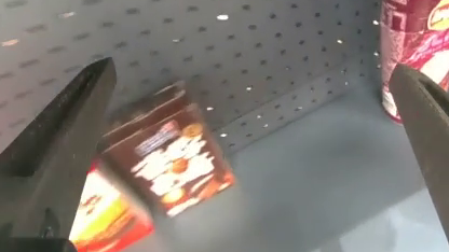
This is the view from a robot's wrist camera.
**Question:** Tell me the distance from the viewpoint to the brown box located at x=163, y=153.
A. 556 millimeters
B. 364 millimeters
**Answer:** B.

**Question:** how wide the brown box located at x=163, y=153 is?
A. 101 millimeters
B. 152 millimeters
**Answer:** A.

